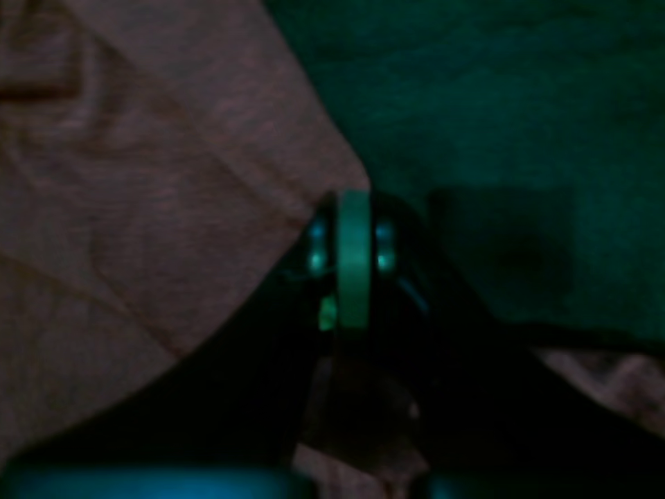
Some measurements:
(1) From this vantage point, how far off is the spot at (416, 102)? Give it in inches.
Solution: 4.3
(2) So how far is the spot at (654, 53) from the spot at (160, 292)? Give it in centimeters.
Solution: 16.4
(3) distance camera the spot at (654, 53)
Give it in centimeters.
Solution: 9.3
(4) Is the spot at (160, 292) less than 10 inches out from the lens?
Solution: Yep
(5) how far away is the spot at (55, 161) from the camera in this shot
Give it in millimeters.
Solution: 133
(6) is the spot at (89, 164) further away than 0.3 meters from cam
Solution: Nope
